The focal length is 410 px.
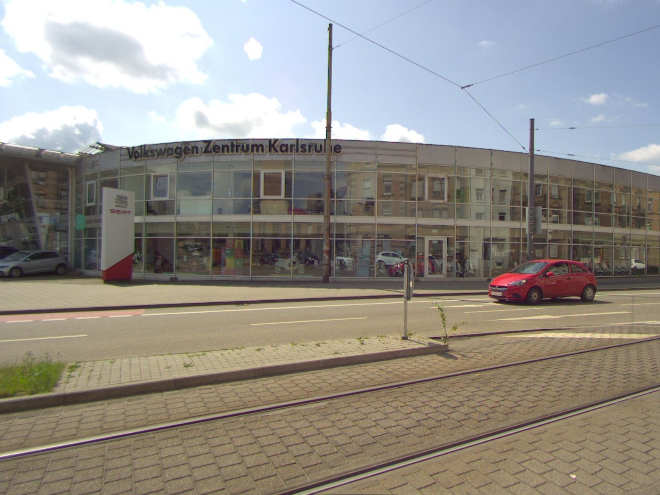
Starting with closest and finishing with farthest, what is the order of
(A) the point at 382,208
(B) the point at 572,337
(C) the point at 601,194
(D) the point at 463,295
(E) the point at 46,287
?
(B) the point at 572,337 < (D) the point at 463,295 < (E) the point at 46,287 < (A) the point at 382,208 < (C) the point at 601,194

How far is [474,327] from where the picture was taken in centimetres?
812

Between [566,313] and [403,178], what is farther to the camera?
[403,178]

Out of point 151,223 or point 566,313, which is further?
point 151,223

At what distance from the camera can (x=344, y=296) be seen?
49.8ft

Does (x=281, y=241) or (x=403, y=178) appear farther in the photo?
(x=281, y=241)

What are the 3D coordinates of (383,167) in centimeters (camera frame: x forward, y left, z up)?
(2267, -303, 429)

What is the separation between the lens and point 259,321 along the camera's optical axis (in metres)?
9.17

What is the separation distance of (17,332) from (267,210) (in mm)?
14127

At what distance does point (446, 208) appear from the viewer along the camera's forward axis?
21830 mm

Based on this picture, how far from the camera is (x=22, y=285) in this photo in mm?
18593

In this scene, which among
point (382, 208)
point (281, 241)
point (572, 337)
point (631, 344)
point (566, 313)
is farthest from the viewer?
point (281, 241)

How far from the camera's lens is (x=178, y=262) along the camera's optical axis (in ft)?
78.7

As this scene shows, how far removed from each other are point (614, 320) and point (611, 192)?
2477 cm

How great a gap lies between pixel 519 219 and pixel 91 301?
68.8 ft

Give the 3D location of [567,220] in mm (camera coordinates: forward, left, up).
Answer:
(24097, -14675, 1617)

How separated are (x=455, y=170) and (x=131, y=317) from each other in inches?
737

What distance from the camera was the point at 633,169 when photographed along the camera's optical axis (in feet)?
88.3

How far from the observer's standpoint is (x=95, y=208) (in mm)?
25711

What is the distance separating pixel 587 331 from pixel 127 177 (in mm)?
24952

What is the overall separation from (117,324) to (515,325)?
8495mm

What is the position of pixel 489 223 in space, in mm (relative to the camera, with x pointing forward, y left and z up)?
(22244, -8953, 1300)

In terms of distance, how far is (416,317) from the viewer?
964 cm
